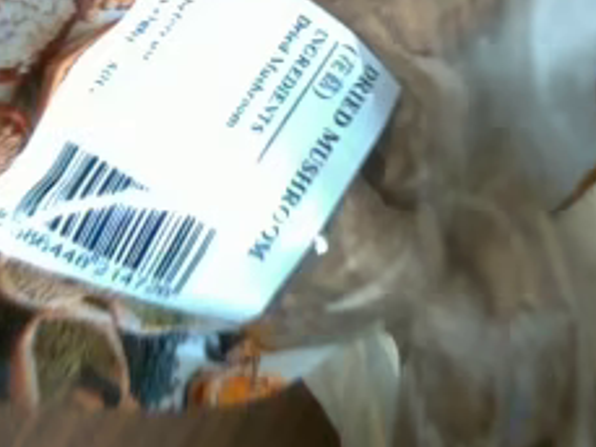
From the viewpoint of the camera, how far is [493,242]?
142 millimetres

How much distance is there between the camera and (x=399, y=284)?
0.117 meters

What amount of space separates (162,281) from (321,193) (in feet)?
0.077

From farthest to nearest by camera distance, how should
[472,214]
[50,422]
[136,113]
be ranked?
[50,422], [472,214], [136,113]

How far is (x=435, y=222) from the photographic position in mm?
125

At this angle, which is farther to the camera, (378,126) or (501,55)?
(501,55)

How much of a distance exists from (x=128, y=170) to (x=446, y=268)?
0.179 ft

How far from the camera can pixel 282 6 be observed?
0.109 m

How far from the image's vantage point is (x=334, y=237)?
112 mm

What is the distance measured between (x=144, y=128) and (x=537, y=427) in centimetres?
8.7

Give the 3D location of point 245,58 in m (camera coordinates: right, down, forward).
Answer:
(-0.006, -0.021, 0.107)

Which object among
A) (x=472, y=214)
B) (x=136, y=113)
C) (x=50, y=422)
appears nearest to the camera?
(x=136, y=113)

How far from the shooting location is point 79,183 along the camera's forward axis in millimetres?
108

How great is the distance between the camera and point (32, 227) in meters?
0.108

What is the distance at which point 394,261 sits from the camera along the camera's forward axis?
0.376ft

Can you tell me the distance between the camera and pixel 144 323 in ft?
0.382

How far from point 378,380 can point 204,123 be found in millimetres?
56

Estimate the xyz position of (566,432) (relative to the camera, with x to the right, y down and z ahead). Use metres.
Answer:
(0.049, 0.038, 0.150)

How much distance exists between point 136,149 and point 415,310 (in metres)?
0.053

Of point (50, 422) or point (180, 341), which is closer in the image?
point (180, 341)

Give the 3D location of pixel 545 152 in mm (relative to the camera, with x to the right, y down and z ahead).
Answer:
(48, -14, 163)

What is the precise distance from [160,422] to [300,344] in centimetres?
5.6
